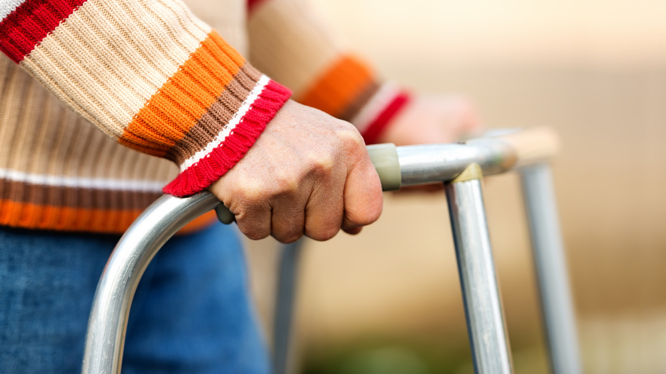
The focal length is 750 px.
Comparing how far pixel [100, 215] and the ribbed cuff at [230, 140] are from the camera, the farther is pixel [100, 215].
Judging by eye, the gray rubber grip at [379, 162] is 19.5 inches from the camera.
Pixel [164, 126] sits 18.5 inches from the camera.
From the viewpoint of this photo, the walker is 19.5 inches away.
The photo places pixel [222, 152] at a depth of 18.3 inches.
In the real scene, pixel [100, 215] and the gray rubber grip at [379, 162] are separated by 9.0 inches, point to point.
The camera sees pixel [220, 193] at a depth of 18.3 inches.
